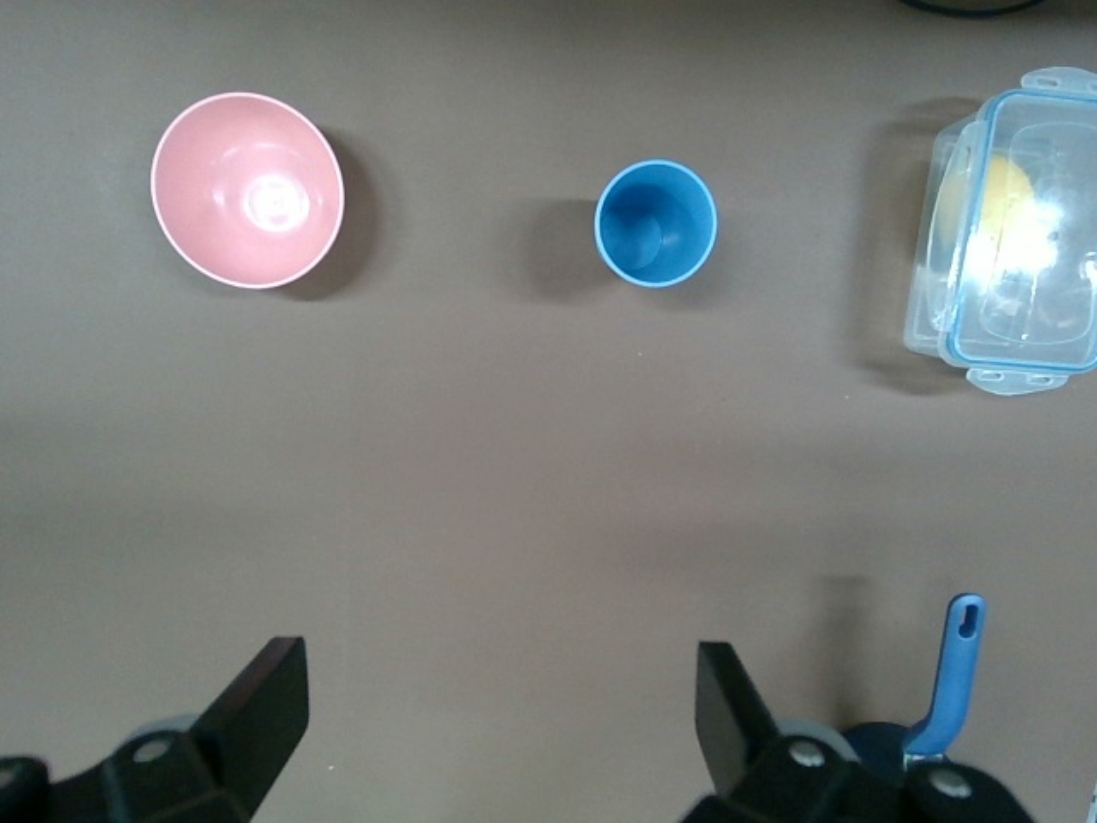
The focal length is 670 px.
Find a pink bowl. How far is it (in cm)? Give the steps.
Location: (245, 172)
Edges: (247, 93), (247, 287)
Apparent size = 287 - 93 = 194 px
Physical size ~ 13.8 cm
Depth = focal length * physical size / apparent size = 670 * 13.8 / 194 = 47.7 cm
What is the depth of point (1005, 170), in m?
0.496
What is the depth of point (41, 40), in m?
0.500
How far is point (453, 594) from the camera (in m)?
0.592
